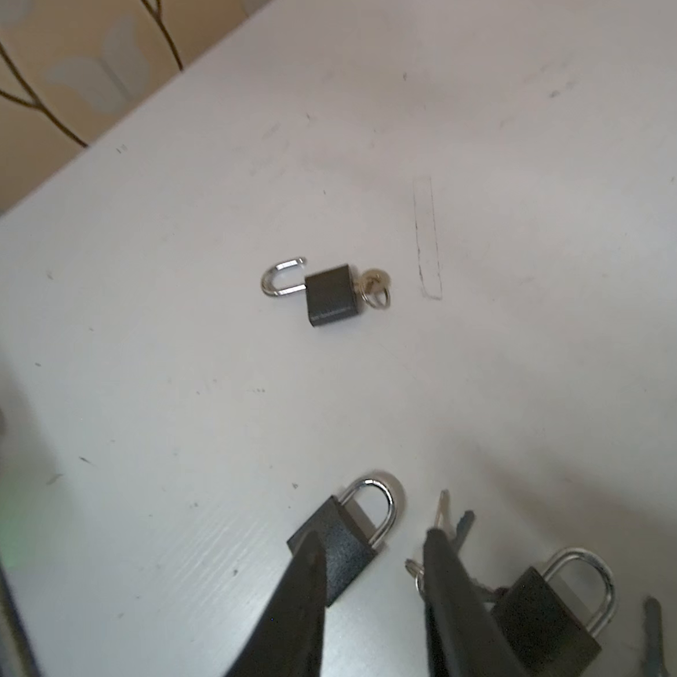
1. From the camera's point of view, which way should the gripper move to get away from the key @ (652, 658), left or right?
left
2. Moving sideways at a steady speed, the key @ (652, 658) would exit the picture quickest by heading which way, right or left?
right
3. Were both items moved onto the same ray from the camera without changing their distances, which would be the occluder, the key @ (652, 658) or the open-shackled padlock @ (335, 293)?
the key
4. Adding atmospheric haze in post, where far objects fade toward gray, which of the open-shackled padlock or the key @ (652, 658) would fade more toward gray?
the open-shackled padlock
